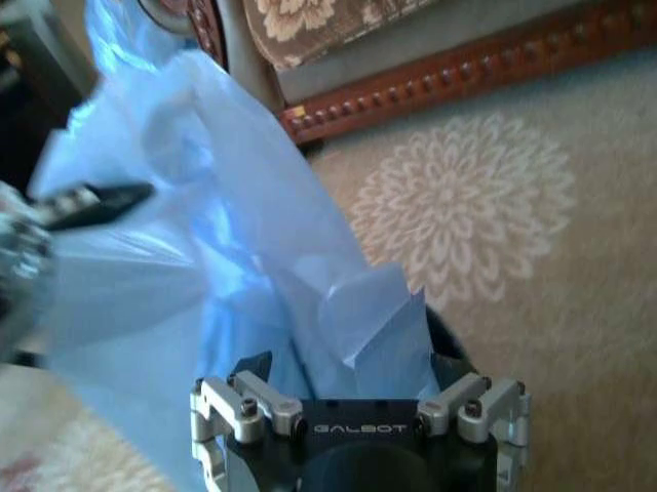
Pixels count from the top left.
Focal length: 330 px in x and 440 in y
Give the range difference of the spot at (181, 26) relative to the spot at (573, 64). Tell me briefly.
Roughly 19.8 centimeters.

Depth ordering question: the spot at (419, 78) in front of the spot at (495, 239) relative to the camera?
nope

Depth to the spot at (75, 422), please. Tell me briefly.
76.0 centimeters from the camera.

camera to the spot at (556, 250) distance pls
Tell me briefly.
About 53.2 centimeters from the camera.

